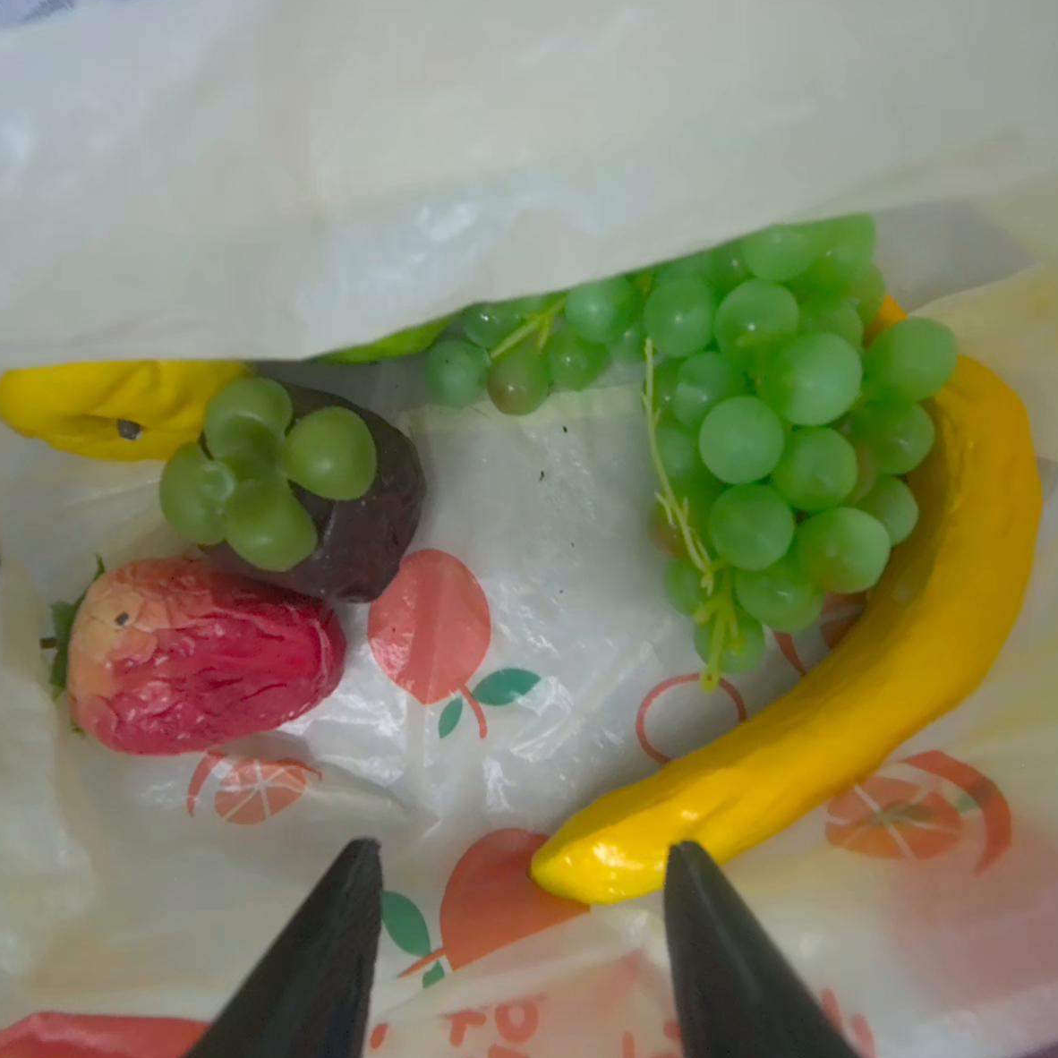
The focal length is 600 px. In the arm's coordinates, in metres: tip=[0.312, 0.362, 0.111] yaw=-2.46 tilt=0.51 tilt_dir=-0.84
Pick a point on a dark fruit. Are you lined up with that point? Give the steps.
Dark fruit: pixel (368, 526)
Where the gripper would land: (542, 724)
Gap right in the image ≈ -0.043 m
Gap up in the image ≈ 0.054 m
Image right, in the arm's axes = (cos(yaw), sin(yaw)) = (cos(-2.46), sin(-2.46)) = (-0.777, -0.630)
Image up, in the arm's axes = (-sin(yaw), cos(yaw)) = (0.630, -0.777)
Move = gap right × image right + gap up × image up = -0.043 × (-0.777, -0.630) + 0.054 × (0.630, -0.777) = (0.067, -0.015) m
Goal = tip + move = (0.312, 0.362) + (0.067, -0.015) = (0.379, 0.347) m
Distance to move = √(0.067² + (-0.015)²) = 0.069 m
Lined up (within 0.02 m)? 0.069 ≥ 0.02, so no
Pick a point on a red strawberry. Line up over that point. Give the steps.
Red strawberry: pixel (203, 664)
Where the gripper would land: (542, 724)
Gap right in the image ≈ -0.085 m
Gap up in the image ≈ 0.022 m
Image right, in the arm's axes = (cos(yaw), sin(yaw)) = (cos(-2.46), sin(-2.46)) = (-0.777, -0.630)
Image up, in the arm's axes = (-sin(yaw), cos(yaw)) = (0.630, -0.777)
Move = gap right × image right + gap up × image up = -0.085 × (-0.777, -0.630) + 0.022 × (0.630, -0.777) = (0.080, 0.036) m
Goal = tip + move = (0.312, 0.362) + (0.080, 0.036) = (0.392, 0.398) m
Distance to move = √(0.080² + 0.036²) = 0.088 m
Lined up already (within 0.02 m)? 0.088 ≥ 0.02, so no
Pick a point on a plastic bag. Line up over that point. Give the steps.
Plastic bag: pixel (547, 179)
Where the gripper would land: (542, 724)
Gap right in the image ≈ 0.002 m
Gap up in the image ≈ 0.091 m
Image right, in the arm's axes = (cos(yaw), sin(yaw)) = (cos(-2.46), sin(-2.46)) = (-0.777, -0.630)
Image up, in the arm's axes = (-sin(yaw), cos(yaw)) = (0.630, -0.777)
Move = gap right × image right + gap up × image up = 0.002 × (-0.777, -0.630) + 0.091 × (0.630, -0.777) = (0.056, -0.072) m
Goal = tip + move = (0.312, 0.362) + (0.056, -0.072) = (0.368, 0.290) m
Distance to move = √(0.056² + (-0.072)²) = 0.091 m
Lined up already (within 0.02 m)? 0.091 ≥ 0.02, so no
